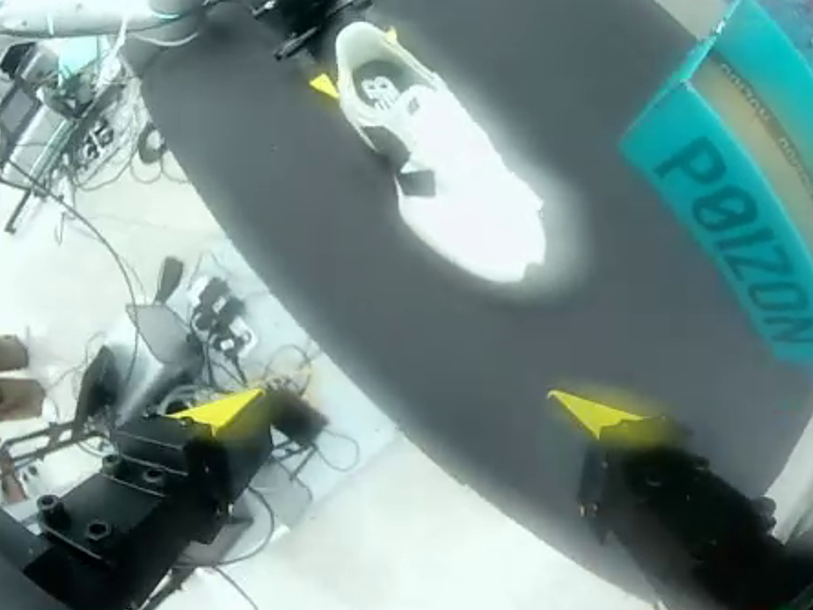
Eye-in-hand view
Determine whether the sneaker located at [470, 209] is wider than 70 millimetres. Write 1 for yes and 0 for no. 1
